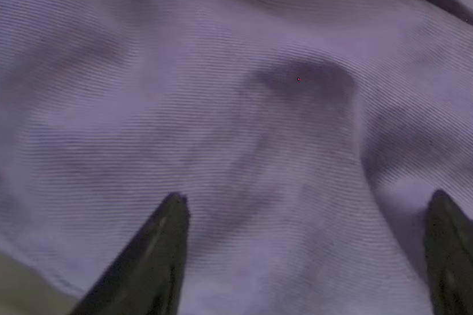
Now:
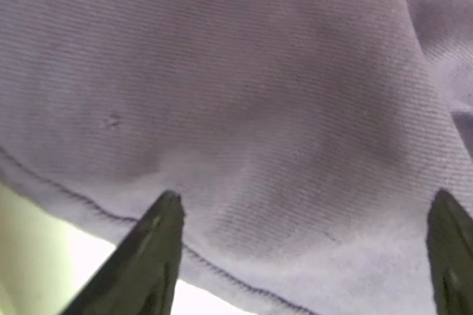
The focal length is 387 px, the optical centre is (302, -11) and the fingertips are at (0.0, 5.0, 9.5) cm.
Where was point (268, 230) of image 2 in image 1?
out of view
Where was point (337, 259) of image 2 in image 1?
out of view
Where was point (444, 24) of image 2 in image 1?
[396, 155]
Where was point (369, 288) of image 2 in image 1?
out of view
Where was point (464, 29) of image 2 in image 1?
[412, 158]
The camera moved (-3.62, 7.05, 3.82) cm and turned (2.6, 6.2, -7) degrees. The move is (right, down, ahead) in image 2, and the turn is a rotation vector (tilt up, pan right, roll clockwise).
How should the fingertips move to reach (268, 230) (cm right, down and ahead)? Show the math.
Same point in image 1: out of view, so can't triangulate
Depth by eye ≈ 11.8 cm
Right of the camera ≈ -1.0 cm
Down from the camera ≈ 6.9 cm
From the fingertips = (right, down, depth) - fingertips = (-1.0, 6.9, 11.8) - (0.0, 5.0, 9.5) = (-1.0, 1.9, 2.3) cm
Between the fingers? no
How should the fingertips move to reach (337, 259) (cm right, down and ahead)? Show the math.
Same point in image 1: out of view, so can't triangulate
Depth by eye ≈ 12.4 cm
Right of the camera ≈ 1.1 cm
Down from the camera ≈ 8.1 cm
From the fingertips = (right, down, depth) - fingertips = (1.1, 8.1, 12.4) - (0.0, 5.0, 9.5) = (1.1, 3.1, 2.9) cm
Between the fingers? no
